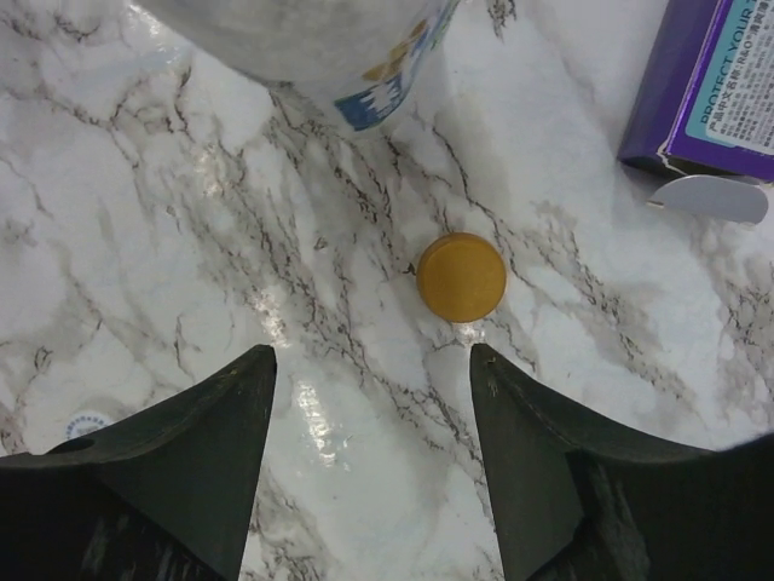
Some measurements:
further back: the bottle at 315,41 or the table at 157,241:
table
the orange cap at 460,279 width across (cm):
3.9
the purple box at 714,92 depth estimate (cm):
16.6
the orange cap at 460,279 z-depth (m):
0.211
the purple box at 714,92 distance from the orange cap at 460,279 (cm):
11.5
